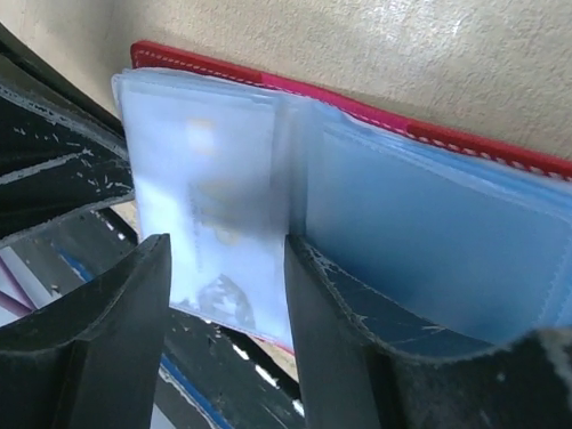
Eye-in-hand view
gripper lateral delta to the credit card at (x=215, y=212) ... 0.3 centimeters left
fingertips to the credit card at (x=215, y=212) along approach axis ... 1.2 centimeters
